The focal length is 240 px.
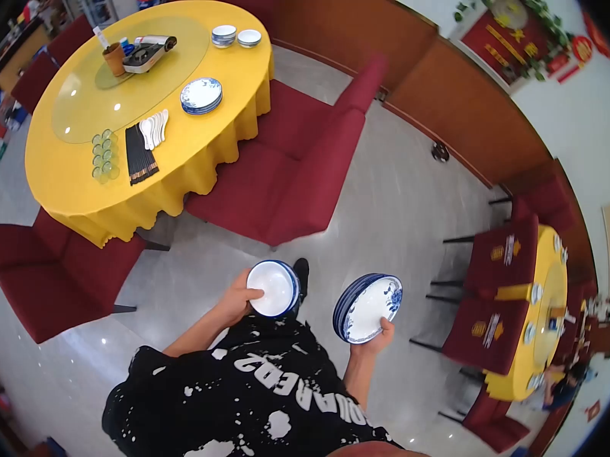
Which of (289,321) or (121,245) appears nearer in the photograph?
(289,321)

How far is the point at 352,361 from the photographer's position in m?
0.462

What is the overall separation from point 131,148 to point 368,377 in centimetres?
104.0

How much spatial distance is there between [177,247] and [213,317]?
116.7 cm

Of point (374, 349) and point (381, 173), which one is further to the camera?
point (381, 173)

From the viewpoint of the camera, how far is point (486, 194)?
1.972m

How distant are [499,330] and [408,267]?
882 millimetres

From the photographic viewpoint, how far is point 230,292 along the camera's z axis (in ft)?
1.377

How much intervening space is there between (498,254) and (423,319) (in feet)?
2.676

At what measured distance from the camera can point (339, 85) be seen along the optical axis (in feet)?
6.304

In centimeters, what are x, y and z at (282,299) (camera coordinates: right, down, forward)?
(-4.7, 14.8, 47.7)

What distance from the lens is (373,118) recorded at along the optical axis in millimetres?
1769

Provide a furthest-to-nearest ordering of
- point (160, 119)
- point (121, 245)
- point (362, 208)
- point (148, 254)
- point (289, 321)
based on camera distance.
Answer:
point (362, 208), point (148, 254), point (121, 245), point (160, 119), point (289, 321)

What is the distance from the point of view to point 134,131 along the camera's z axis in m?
0.678

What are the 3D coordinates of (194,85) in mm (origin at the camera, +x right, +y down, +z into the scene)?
(-431, -568, 731)

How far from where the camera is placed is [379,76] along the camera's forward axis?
2.352 ft

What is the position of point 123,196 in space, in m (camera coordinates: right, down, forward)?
(-0.636, -0.113, 0.640)

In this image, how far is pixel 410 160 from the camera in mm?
1824

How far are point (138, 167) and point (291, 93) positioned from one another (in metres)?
0.874

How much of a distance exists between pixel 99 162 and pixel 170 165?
29.7 cm

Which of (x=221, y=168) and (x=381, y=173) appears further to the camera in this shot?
(x=381, y=173)

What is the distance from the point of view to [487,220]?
6.532 ft

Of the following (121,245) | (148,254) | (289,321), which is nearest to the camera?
(289,321)
